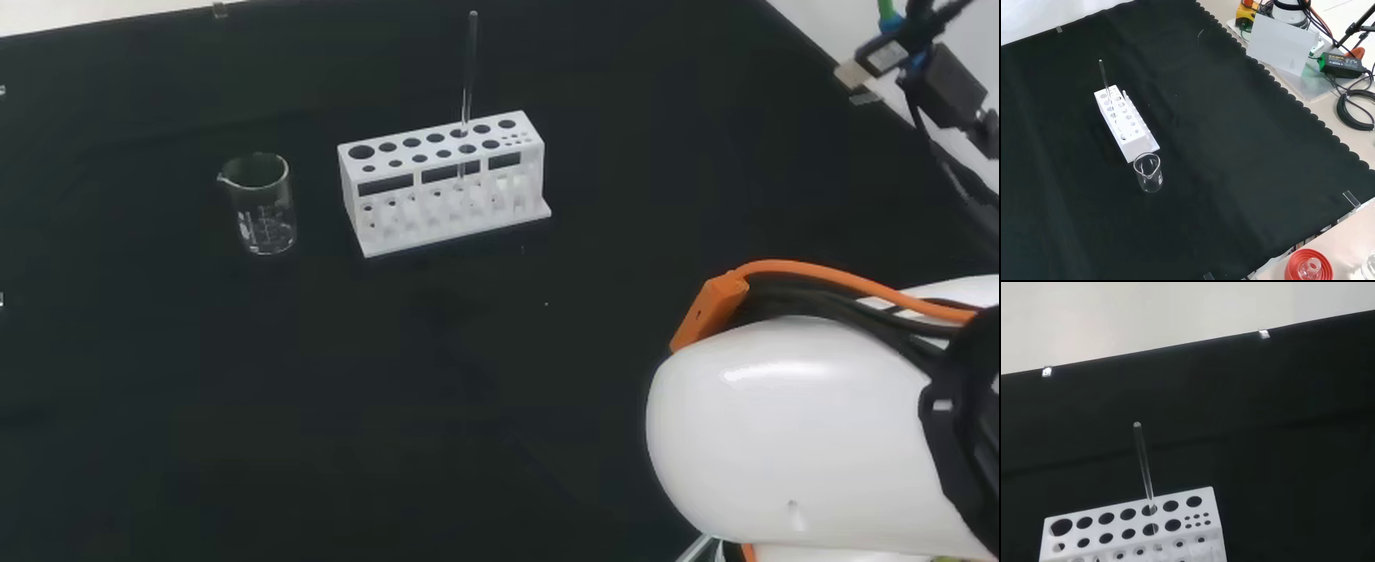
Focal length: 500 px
In this picture, how far from the camera is the point at 1110,383?
A) 16.9 centimeters B) 31.2 centimeters C) 57.6 centimeters D) 106.2 centimeters
D)
Quick one: depth of the white test tube rack located at 1136,556?
A) 64.2 centimeters B) 33.6 centimeters C) 122.5 centimeters
A)
In this image, which is closer: the point at 1341,321 or the point at 1351,283?
A) the point at 1341,321 B) the point at 1351,283
A)
What's the distance from my viewpoint to the point at 1077,344?
A) 425.1 centimeters B) 260.3 centimeters C) 159.4 centimeters
B)
Where along the depth axis is the point at 1170,435, counting from the camera?
A) 90.6 centimeters B) 188.8 centimeters
A)
I'm checking: the point at 1086,379 further than 260 centimeters from the camera?
A) No B) Yes
A)
